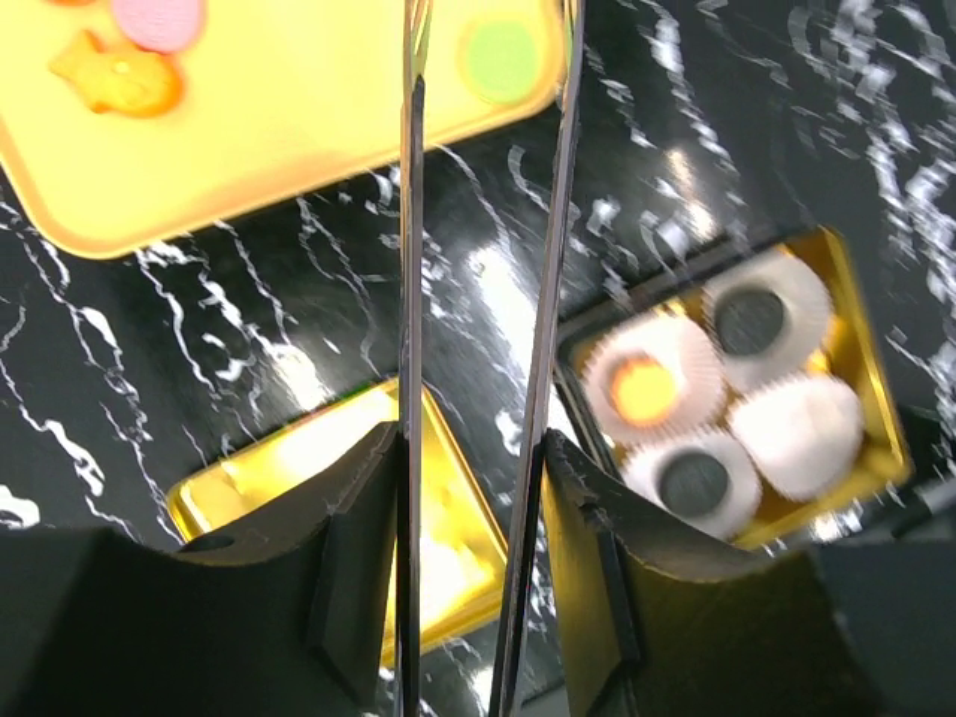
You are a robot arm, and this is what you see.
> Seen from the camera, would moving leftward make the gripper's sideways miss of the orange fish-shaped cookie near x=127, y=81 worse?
No.
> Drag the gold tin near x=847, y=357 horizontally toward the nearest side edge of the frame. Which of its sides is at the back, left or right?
Left.
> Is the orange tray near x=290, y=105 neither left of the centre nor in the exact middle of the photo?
No.
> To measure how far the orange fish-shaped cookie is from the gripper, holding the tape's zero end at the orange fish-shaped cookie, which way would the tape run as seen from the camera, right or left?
Right.
